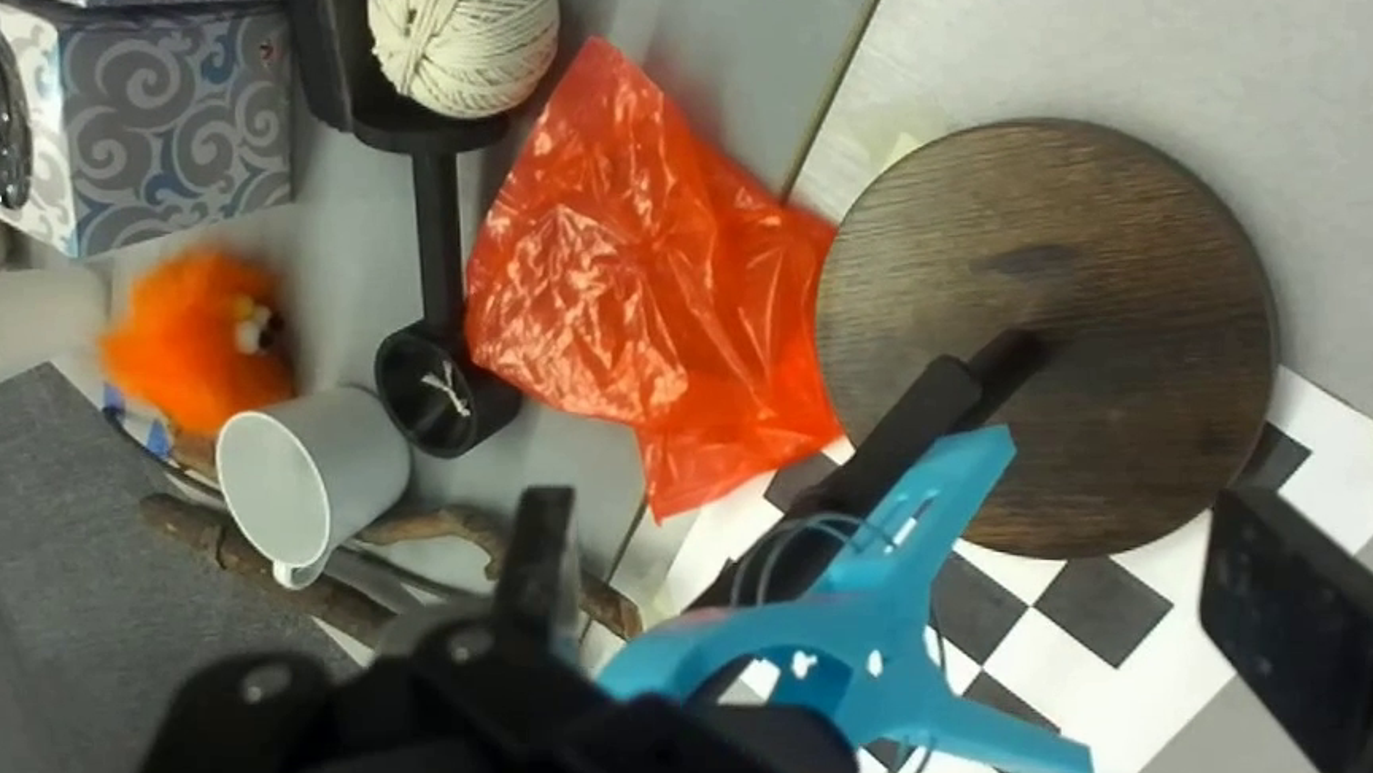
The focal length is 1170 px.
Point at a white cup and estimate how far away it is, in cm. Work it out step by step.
Position in the image: (313, 477)
Edges: (270, 410), (358, 531)
Apparent span = √((358 − 270)² + (531 − 410)²) = 150 px
Physical span ≈ 8.2 cm
Depth = focal length × physical span ÷ apparent span = 1170 × 8.2 ÷ 150 = 64.0 cm
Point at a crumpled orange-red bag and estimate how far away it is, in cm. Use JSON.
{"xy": [655, 280], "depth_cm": 51.5}
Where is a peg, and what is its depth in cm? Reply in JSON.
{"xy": [901, 637], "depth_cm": 23.5}
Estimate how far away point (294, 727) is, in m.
0.10
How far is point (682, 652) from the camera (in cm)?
20.7
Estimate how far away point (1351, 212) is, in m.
0.38
